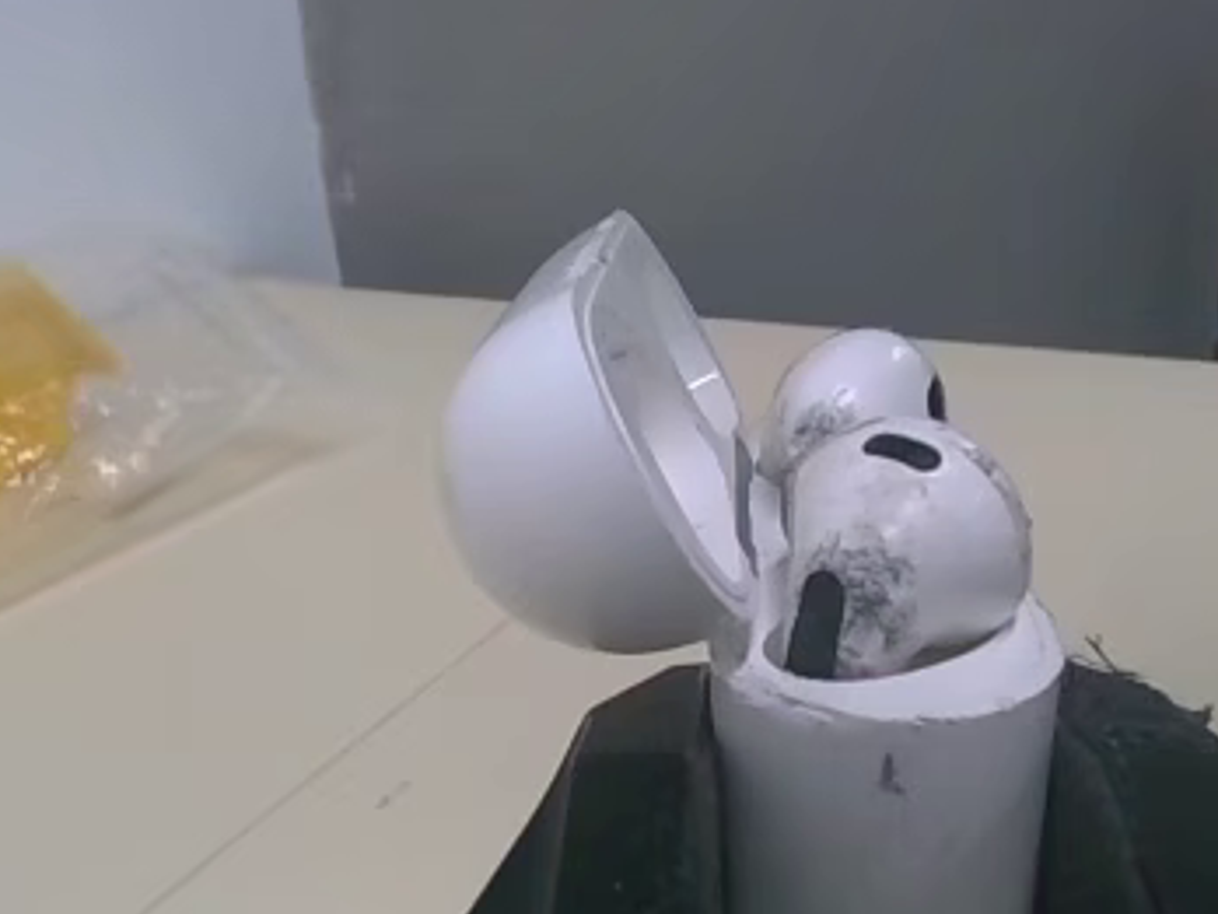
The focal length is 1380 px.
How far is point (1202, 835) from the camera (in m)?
0.069
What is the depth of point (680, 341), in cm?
8.6
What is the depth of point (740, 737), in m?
0.076
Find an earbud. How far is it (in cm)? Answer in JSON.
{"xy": [911, 530], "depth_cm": 7.4}
